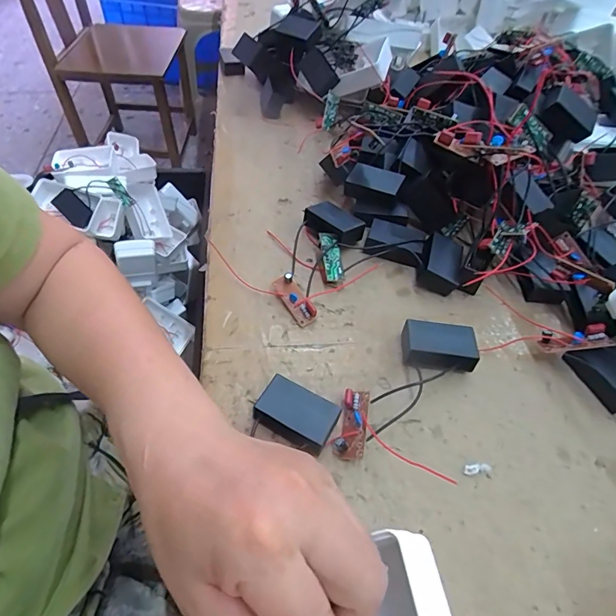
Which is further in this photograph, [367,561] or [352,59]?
[352,59]

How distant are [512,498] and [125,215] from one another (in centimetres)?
59.3

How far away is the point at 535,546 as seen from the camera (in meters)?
0.242

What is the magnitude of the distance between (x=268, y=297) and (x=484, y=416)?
6.93 inches

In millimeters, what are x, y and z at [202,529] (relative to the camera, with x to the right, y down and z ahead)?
(-39, 82, 157)

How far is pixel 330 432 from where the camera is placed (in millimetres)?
261

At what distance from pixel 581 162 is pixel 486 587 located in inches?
14.64

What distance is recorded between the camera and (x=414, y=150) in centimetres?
39.7

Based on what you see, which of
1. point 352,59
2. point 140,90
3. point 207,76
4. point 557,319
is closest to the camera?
point 557,319

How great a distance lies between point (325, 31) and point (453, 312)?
14.60 inches

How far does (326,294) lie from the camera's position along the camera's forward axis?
0.341 metres

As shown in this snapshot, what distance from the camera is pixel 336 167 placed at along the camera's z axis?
382mm

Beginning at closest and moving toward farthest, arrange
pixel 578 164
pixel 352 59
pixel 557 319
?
1. pixel 557 319
2. pixel 578 164
3. pixel 352 59

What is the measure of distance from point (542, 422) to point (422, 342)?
93mm

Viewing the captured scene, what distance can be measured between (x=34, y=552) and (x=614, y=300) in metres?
0.431

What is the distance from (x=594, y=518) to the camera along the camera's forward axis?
0.836ft

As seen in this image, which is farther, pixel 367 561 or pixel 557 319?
pixel 557 319

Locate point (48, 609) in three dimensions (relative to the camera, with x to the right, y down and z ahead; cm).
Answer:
(-18.1, 21.0, 29.3)

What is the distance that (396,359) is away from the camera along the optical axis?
1.015ft

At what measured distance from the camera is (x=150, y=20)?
1.891 metres

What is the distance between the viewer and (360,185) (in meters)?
0.375

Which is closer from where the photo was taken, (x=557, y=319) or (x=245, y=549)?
(x=245, y=549)

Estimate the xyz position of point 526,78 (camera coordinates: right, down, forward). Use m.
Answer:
(0.232, -0.244, 0.452)
